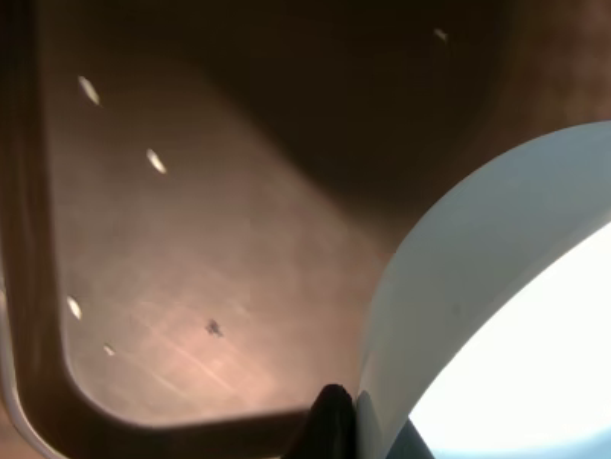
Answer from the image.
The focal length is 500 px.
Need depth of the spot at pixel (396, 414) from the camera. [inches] 2.7
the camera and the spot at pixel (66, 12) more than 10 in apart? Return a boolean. false
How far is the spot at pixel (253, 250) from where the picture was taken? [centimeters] 18.0
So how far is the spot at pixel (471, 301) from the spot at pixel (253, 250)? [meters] 0.122
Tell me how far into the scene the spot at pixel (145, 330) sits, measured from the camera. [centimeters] 17.8
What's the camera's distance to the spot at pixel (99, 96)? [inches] 6.1
